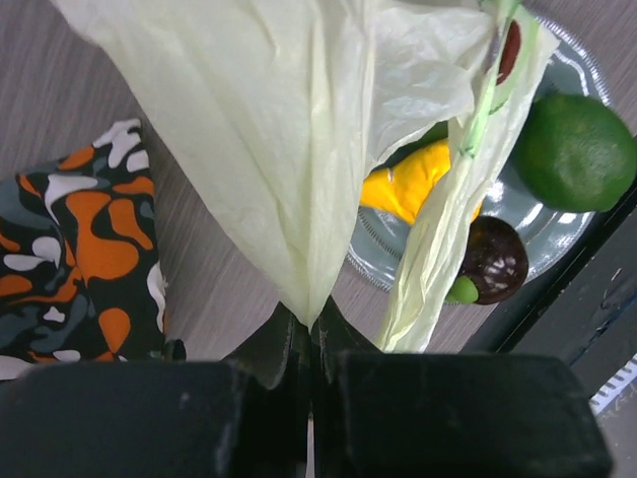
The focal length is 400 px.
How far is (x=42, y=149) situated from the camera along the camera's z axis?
11.59 inches

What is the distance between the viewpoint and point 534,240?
1.044 ft

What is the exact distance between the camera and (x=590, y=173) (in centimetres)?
24.4

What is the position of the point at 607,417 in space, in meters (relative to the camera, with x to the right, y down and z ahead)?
(0.293, 0.181, 0.399)

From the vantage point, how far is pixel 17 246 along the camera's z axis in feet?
1.001

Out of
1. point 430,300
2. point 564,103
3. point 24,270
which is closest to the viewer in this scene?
point 430,300

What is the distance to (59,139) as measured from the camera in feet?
0.961

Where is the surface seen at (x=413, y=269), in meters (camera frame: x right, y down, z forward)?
(0.036, 0.011, 0.150)

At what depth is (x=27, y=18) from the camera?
0.874ft

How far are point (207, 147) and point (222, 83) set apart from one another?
0.065ft

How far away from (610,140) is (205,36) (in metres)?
0.241

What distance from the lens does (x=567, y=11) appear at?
0.907 feet

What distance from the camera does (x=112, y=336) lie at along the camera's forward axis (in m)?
0.204

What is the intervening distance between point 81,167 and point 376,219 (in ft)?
0.717

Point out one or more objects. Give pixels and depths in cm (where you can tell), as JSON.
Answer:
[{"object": "orange-patterned cloth", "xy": [83, 241], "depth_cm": 22.7}, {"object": "film", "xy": [276, 129]}]

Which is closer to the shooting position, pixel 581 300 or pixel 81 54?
pixel 81 54

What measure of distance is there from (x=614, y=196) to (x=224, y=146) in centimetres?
25.5

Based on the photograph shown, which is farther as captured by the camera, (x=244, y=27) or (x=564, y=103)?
(x=564, y=103)
